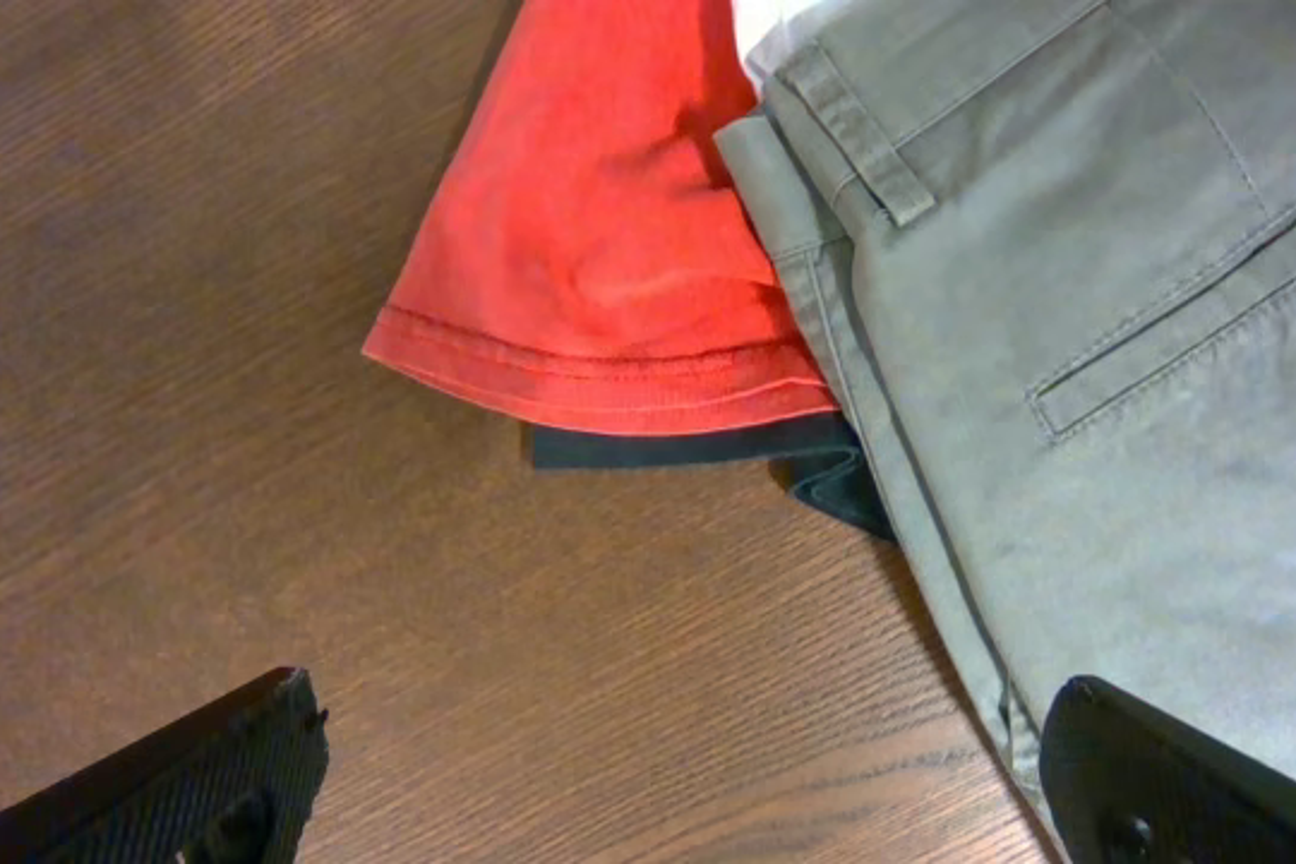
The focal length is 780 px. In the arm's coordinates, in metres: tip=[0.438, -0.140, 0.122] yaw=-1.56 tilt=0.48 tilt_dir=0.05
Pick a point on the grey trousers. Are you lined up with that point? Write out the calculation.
Grey trousers: pixel (1102, 202)
Going straight down, the gripper lands at: (692, 571)
Error right in the picture ≈ 0.098 m
Error up in the picture ≈ 0.094 m
Picture right, in the arm's axes = (cos(yaw), sin(yaw)) = (cos(-1.56), sin(-1.56)) = (0.011, -1.000)
Picture up, in the arm's axes = (-sin(yaw), cos(yaw)) = (1.000, 0.011)
Move = error right × picture right + error up × picture up = 0.098 × (0.011, -1.000) + 0.094 × (1.000, 0.011) = (0.095, -0.097) m
New position = tip + move = (0.438, -0.140) + (0.095, -0.097) = (0.533, -0.237) m
Distance to move = √(0.095² + (-0.097)²) = 0.136 m
Lined up (within 0.02 m)? 0.136 ≥ 0.02, so no
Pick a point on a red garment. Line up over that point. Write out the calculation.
Red garment: pixel (589, 313)
Going straight down, the gripper lands at: (692, 571)
Error right in the picture ≈ -0.029 m
Error up in the picture ≈ 0.072 m
Picture right, in the arm's axes = (cos(yaw), sin(yaw)) = (cos(-1.56), sin(-1.56)) = (0.011, -1.000)
Picture up, in the arm's axes = (-sin(yaw), cos(yaw)) = (1.000, 0.011)
Move = error right × picture right + error up × picture up = -0.029 × (0.011, -1.000) + 0.072 × (1.000, 0.011) = (0.072, 0.030) m
New position = tip + move = (0.438, -0.140) + (0.072, 0.030) = (0.510, -0.110) m
Distance to move = √(0.072² + 0.030²) = 0.078 m
Lined up to begin with (within 0.02 m)? 0.078 ≥ 0.02, so no
